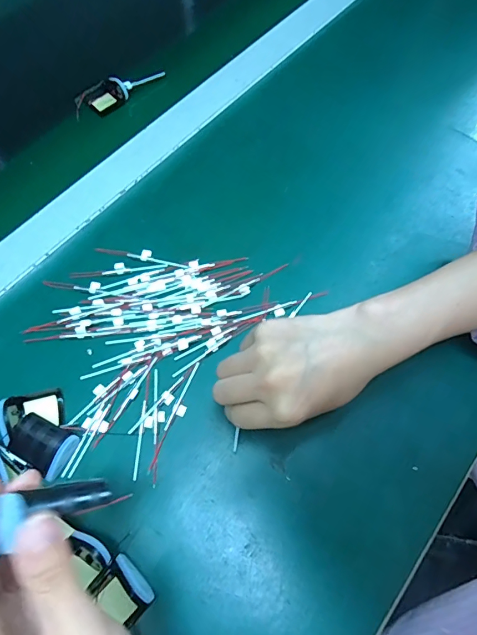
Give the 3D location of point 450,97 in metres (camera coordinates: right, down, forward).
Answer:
(0.257, -0.267, 0.490)

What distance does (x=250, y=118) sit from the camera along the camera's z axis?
0.462 metres

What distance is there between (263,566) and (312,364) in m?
0.155

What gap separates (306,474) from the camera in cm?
31.0

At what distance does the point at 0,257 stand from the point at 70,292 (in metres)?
0.087

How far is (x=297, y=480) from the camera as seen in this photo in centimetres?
30.8

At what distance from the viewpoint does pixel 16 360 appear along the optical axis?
1.111 feet

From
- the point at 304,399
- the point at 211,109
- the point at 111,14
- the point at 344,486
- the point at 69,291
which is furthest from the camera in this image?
the point at 111,14

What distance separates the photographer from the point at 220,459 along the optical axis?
0.313 metres

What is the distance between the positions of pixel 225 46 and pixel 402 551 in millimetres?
1849

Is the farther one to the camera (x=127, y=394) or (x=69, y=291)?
(x=69, y=291)

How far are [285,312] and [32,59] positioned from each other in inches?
59.32

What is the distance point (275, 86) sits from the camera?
48.6 centimetres

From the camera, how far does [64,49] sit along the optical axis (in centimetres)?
135.0

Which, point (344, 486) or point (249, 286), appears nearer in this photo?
point (344, 486)

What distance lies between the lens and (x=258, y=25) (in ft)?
5.071

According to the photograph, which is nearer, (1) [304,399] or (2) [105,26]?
(1) [304,399]

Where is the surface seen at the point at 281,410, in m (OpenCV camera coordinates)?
(0.027, 0.058, 0.252)

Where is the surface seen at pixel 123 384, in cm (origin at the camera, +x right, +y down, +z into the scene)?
(-9.4, 5.5, 33.3)

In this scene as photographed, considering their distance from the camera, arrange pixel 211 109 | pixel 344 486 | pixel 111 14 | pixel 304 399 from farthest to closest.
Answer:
pixel 111 14, pixel 211 109, pixel 344 486, pixel 304 399

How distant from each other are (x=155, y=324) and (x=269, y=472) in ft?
0.508

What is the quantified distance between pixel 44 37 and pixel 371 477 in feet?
5.299

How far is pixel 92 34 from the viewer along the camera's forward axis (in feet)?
4.452
